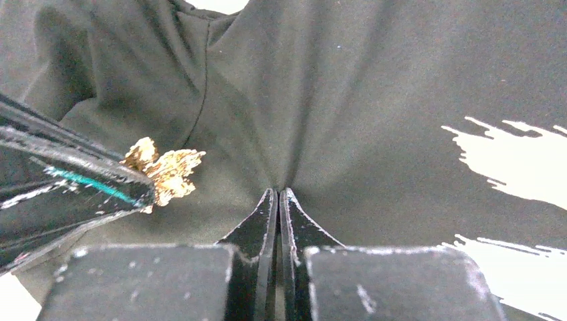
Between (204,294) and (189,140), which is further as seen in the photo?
(189,140)

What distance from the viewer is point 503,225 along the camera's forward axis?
0.137 m

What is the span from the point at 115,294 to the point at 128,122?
149 mm

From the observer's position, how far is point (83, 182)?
98mm

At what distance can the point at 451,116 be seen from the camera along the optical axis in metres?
0.138

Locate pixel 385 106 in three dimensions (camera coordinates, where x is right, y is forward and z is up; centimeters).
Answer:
(5.0, 14.1, 2.7)

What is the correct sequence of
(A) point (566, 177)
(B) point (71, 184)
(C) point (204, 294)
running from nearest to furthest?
(C) point (204, 294) → (B) point (71, 184) → (A) point (566, 177)

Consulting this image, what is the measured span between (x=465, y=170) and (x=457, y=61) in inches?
2.05

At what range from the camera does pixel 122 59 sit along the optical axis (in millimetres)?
157

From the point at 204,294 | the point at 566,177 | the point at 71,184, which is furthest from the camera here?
the point at 566,177

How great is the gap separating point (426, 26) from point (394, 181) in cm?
7.7

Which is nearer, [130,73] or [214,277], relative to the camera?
[214,277]

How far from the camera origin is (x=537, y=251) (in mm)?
135

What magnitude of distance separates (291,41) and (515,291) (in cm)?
16.3

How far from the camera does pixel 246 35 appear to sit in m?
0.148

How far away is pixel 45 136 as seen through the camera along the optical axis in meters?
0.087

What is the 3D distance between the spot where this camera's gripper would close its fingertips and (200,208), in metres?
0.043

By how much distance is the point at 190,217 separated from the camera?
0.157 meters

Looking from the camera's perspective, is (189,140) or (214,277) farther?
(189,140)

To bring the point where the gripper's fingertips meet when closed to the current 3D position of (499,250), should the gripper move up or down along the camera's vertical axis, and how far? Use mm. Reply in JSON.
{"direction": "down", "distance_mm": 26}

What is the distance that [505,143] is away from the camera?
5.37 inches

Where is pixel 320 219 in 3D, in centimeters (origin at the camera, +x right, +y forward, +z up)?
(2.0, 14.7, -3.0)

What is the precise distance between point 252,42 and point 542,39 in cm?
13.7

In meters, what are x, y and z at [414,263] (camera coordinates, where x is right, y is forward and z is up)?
(0.015, 0.033, -0.012)

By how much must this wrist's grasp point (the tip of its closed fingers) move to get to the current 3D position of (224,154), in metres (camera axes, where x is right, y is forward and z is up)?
(-0.029, 0.004, 0.020)

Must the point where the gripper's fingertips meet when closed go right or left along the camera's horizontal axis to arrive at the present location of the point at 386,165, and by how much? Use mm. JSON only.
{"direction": "right", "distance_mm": 52}
